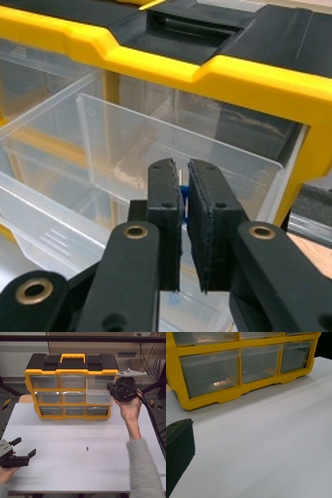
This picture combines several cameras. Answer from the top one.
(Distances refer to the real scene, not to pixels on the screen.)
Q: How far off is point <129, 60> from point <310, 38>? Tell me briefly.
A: Just about 11.1 cm.
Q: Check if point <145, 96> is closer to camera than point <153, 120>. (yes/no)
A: No
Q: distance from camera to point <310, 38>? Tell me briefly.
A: 18.4 cm from the camera.
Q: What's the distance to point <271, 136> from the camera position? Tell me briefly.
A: About 16.1 cm.
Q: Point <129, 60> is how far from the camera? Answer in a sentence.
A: It's roughly 16.5 cm from the lens.
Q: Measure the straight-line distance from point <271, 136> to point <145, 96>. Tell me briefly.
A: Close to 7.9 cm.
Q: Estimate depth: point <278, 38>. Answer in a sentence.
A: It's about 18.0 cm away.
